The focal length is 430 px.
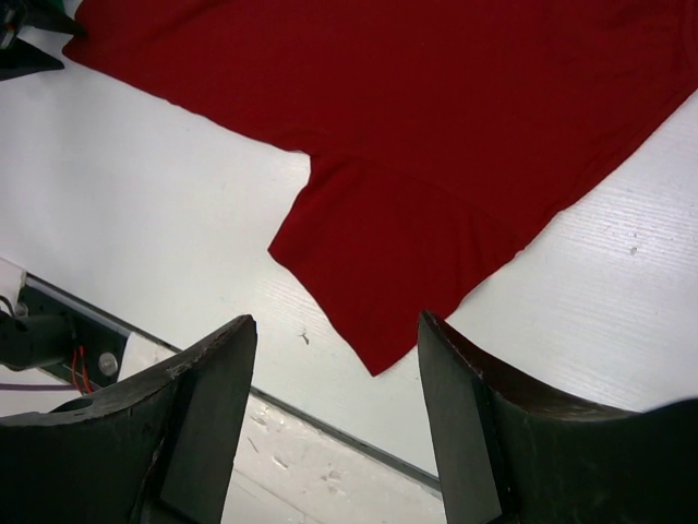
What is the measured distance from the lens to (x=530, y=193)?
331 millimetres

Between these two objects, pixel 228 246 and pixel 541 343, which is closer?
pixel 541 343

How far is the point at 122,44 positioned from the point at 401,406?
1.641 ft

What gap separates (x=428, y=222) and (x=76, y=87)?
1.572 ft

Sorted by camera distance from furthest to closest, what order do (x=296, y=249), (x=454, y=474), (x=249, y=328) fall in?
(x=296, y=249) → (x=249, y=328) → (x=454, y=474)

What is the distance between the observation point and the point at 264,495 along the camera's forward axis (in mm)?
446

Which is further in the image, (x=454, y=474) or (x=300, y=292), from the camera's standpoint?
(x=300, y=292)

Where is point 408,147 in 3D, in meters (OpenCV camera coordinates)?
(0.048, -0.099, 0.364)

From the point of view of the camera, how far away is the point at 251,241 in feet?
1.442

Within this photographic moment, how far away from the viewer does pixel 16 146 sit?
1.890ft

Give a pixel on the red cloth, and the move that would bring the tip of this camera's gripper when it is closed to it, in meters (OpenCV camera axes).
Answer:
(413, 108), offset (0.058, -0.151, 0.212)

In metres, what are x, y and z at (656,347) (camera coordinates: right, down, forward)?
(0.224, 0.060, 0.313)

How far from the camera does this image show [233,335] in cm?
12.0

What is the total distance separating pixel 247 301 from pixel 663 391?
0.365 m

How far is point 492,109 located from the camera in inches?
13.30

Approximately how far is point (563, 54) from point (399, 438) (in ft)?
1.123

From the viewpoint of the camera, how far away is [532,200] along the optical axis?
1.088ft

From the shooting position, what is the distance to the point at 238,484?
45.8cm
